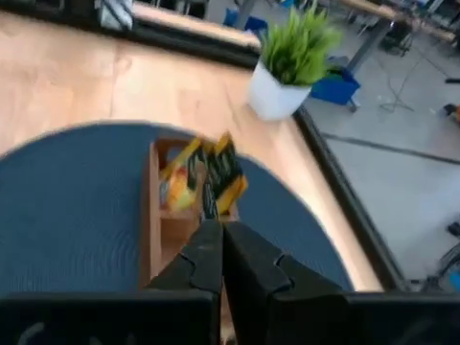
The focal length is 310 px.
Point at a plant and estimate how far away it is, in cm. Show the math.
Pixel: (300, 41)
Endpoints: (284, 26), (322, 76)
Size in pixels = sqrt((322 - 284)**2 + (76 - 26)**2) = 63 px
True size ~ 8.5 cm
Depth = focal length * true size / size in pixels = 310 * 8.5 / 63 = 41.8 cm
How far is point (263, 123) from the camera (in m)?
0.483
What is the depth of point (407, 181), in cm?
207.7
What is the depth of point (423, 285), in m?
1.487
